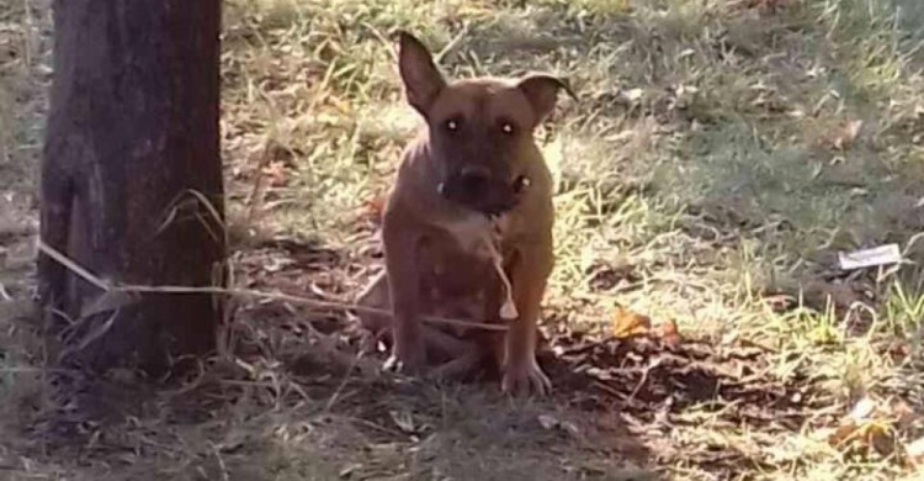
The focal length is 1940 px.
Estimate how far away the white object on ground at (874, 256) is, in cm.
548.4
